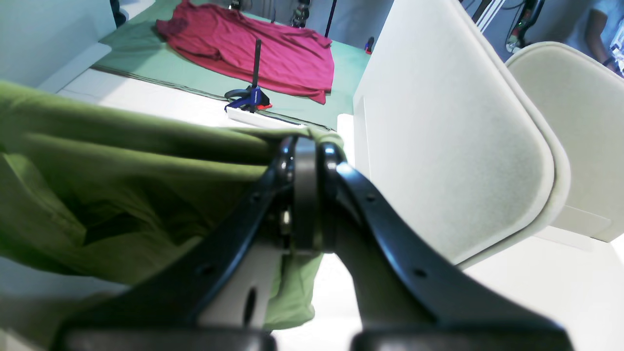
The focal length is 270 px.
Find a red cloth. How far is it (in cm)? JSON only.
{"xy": [208, 32], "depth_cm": 107.3}
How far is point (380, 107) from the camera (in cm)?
72.0
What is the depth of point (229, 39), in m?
1.081
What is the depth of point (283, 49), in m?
1.129
